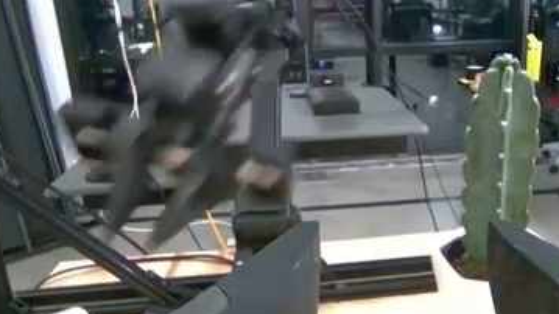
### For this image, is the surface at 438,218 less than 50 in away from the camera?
No

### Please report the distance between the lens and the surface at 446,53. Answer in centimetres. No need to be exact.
352 cm

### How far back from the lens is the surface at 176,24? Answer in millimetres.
415 mm

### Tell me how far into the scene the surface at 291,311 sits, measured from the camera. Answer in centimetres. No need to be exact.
8 cm

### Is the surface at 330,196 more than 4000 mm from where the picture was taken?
No

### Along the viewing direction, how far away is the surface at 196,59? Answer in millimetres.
400 mm

